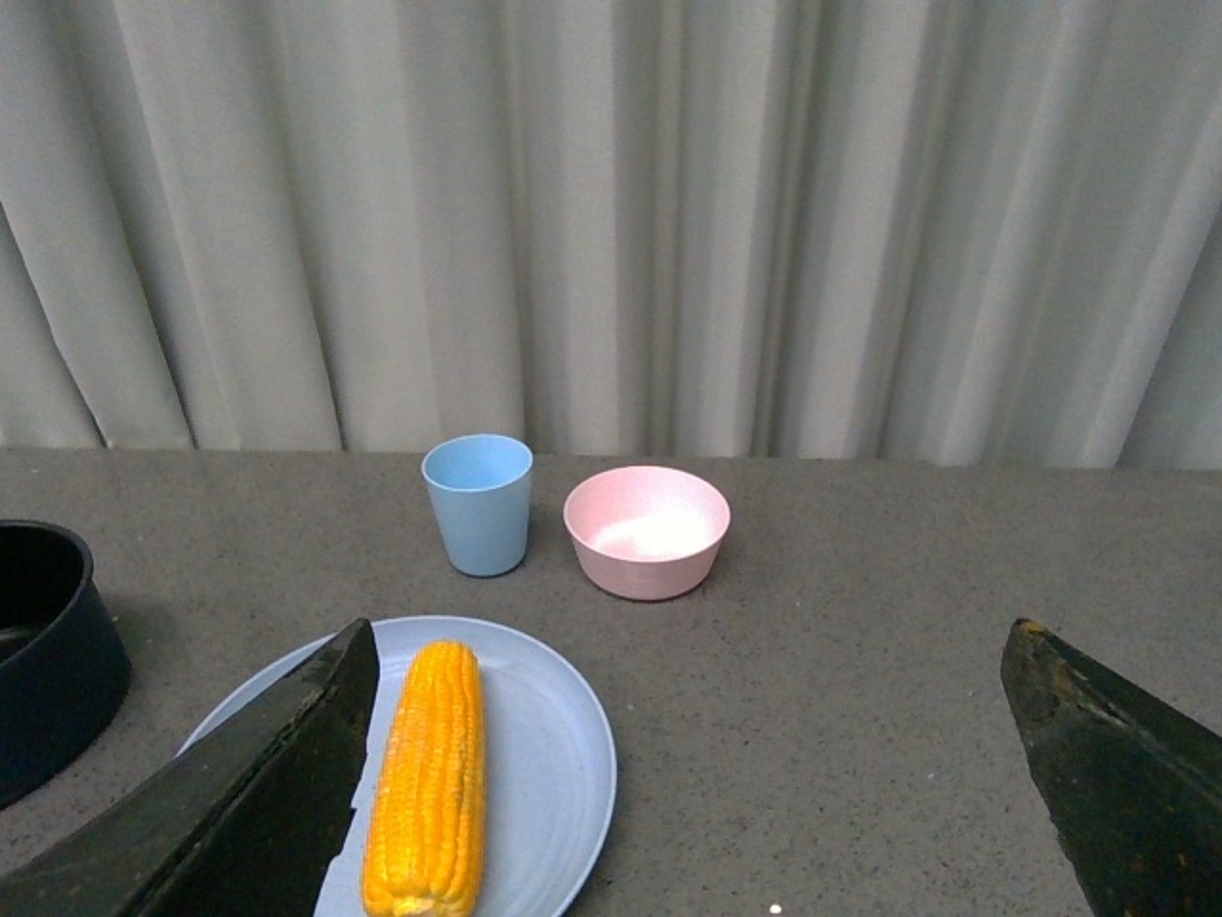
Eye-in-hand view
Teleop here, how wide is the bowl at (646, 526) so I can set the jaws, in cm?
approximately 11.3 centimetres
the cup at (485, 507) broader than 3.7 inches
no
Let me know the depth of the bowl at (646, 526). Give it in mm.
approximately 601 millimetres
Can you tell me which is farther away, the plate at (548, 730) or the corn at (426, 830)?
the plate
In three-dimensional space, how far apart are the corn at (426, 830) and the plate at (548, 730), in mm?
approximately 107 millimetres
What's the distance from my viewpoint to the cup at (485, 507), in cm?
approximately 51.3 centimetres
